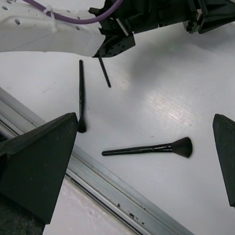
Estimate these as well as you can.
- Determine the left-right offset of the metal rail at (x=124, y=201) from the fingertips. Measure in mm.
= left 54
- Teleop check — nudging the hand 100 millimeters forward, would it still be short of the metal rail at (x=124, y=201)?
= no
